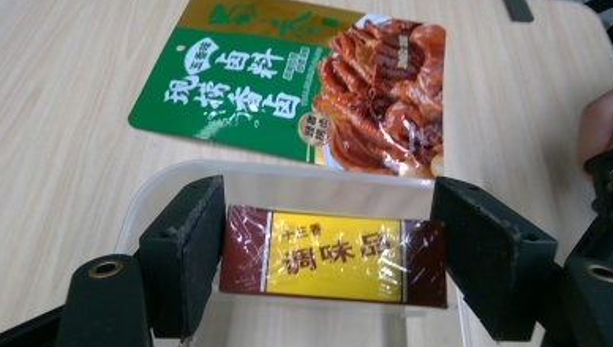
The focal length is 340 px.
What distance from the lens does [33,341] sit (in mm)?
59

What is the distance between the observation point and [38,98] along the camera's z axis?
0.247m

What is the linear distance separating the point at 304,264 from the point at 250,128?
17.2 cm

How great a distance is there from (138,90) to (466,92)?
0.261 metres

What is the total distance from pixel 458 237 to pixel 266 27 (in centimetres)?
25.7

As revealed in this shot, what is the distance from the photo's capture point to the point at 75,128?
239mm

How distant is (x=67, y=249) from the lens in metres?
0.202

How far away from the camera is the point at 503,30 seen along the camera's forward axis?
0.323m

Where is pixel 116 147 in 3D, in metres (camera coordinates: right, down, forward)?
(-0.133, -0.018, 0.235)

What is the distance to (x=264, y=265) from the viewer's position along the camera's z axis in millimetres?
84

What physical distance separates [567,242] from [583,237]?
5.6 cm

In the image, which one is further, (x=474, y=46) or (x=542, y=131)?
(x=474, y=46)

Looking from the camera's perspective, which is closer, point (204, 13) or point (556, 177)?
point (556, 177)

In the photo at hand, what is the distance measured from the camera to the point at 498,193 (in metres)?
0.246

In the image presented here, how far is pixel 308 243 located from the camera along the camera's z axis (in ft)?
0.284

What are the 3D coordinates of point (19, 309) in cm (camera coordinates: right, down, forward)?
(-16.0, 7.6, 18.5)

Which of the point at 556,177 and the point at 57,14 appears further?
the point at 57,14

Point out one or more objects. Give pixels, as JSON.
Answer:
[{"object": "clear plastic container", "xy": [161, 196]}]
